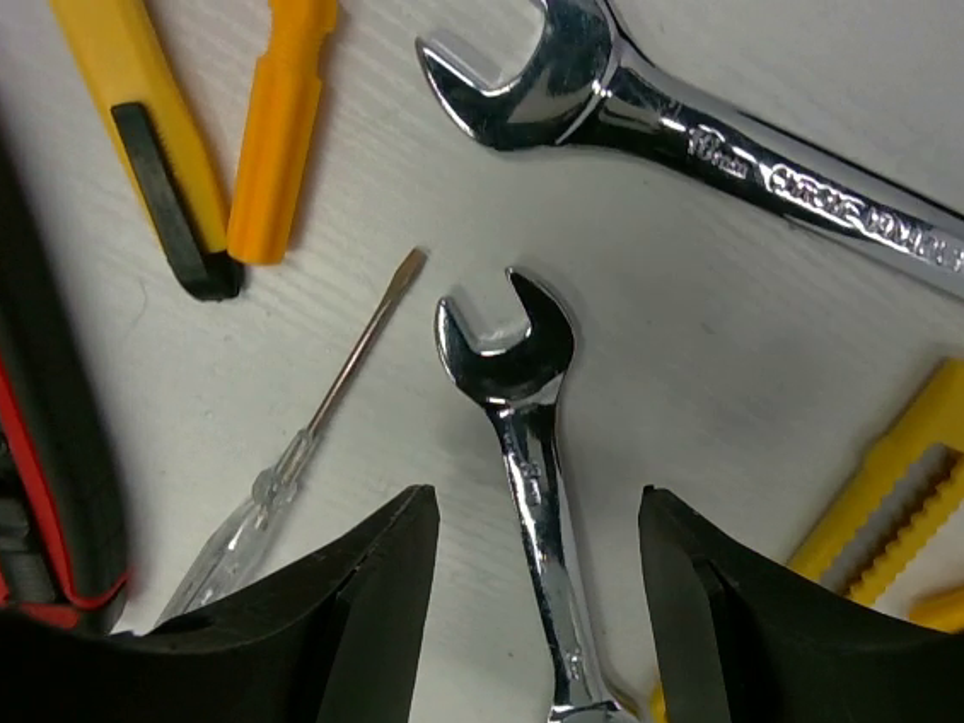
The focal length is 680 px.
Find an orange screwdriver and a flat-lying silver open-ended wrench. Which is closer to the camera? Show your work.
Orange screwdriver: pixel (285, 98), depth ~ 11.6 cm
Flat-lying silver open-ended wrench: pixel (512, 382), depth ~ 14.4 cm
Compare the depths: 11.6 < 14.4
Closer to the camera: orange screwdriver
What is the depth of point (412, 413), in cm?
15.3
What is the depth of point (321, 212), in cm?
13.2
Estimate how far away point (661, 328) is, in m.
0.139
